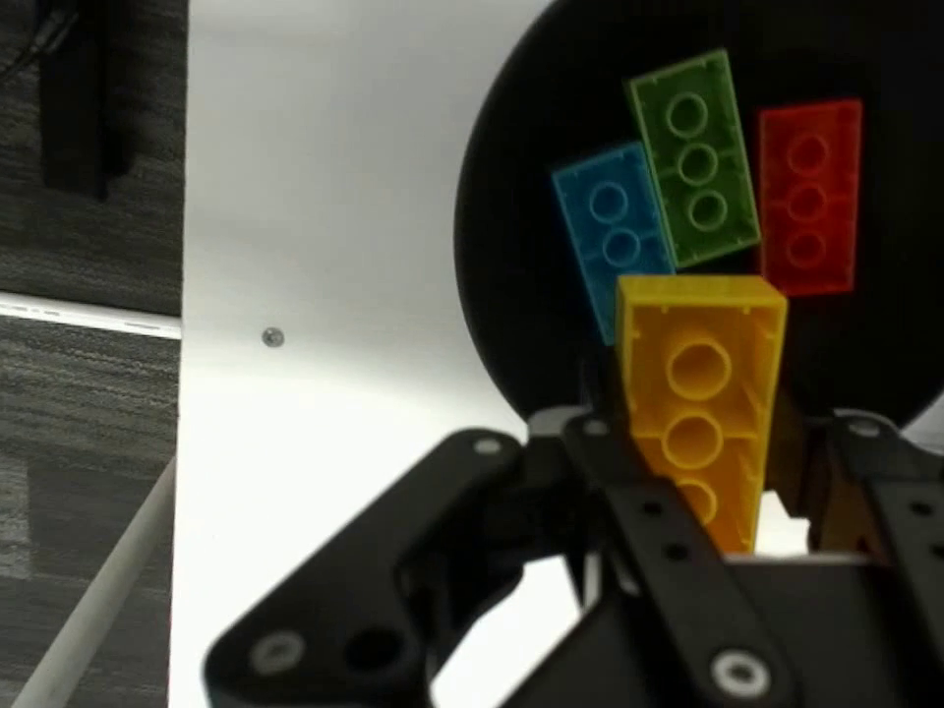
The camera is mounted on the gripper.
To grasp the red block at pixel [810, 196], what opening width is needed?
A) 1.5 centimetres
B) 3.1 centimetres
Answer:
B
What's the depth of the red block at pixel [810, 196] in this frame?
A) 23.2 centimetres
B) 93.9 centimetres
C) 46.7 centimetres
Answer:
A
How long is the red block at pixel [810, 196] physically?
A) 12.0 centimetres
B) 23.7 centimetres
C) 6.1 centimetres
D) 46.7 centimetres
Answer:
C
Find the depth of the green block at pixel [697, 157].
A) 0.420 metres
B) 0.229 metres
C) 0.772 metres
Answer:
B
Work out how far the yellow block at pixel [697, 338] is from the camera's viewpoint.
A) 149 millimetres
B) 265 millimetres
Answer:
A
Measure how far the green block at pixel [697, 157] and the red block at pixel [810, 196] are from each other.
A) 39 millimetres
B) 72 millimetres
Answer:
A
